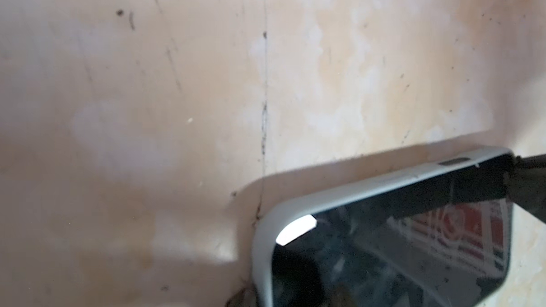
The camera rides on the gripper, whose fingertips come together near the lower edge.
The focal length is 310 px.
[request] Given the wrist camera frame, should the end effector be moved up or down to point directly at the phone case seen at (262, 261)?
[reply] Up
